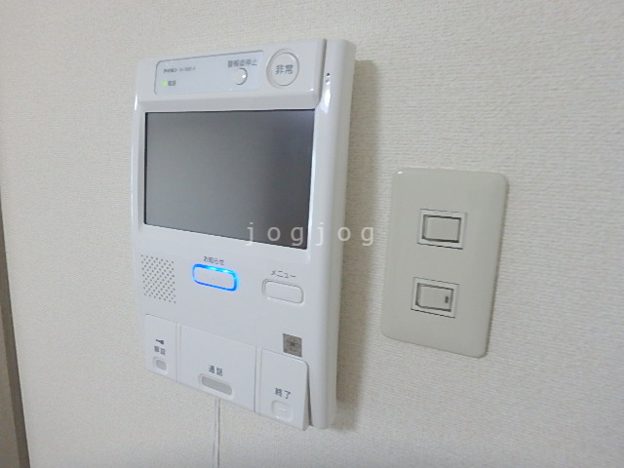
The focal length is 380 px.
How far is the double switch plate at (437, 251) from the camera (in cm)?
24.8
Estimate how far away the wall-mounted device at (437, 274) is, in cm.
24.8
